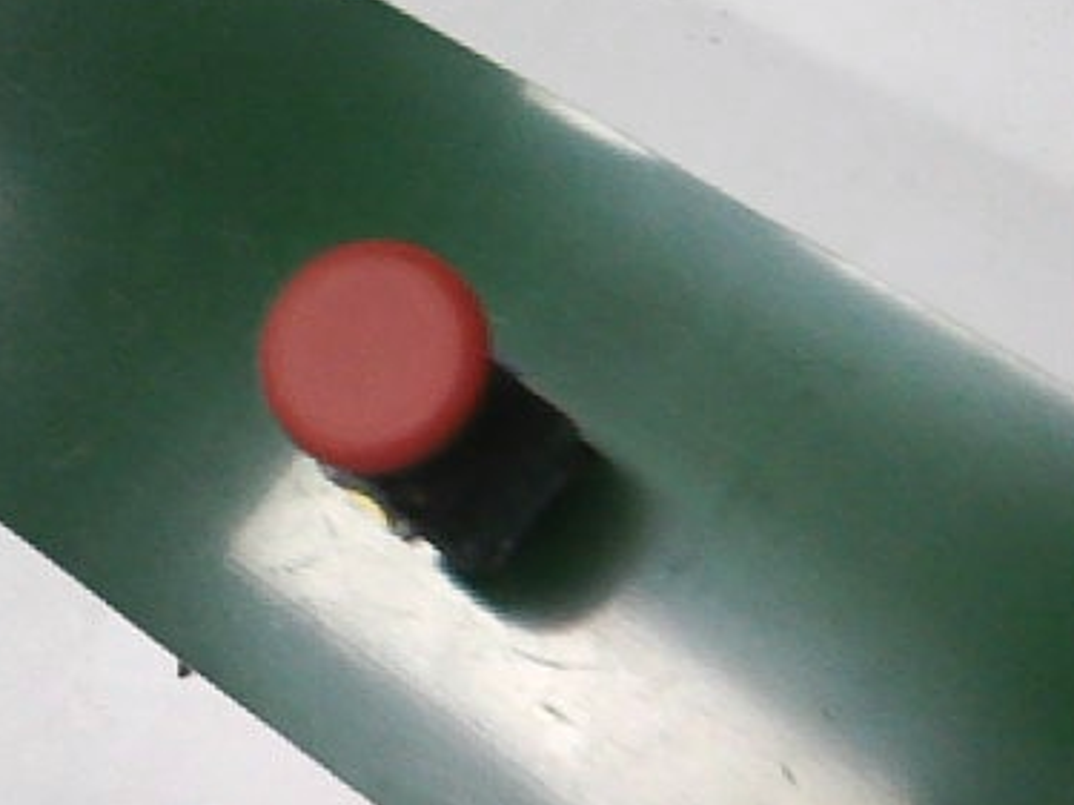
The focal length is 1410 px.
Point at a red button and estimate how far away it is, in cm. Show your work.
Position in the image: (376, 368)
Edge pixels: (375, 242), (375, 474)
Span in the image = 474 - 242 = 232 px
Physical span ≈ 3.9 cm
Depth = focal length * physical span / span in the image = 1410 * 3.9 / 232 = 23.7 cm
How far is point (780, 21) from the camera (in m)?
0.389
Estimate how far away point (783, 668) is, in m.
0.275
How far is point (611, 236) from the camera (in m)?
0.304
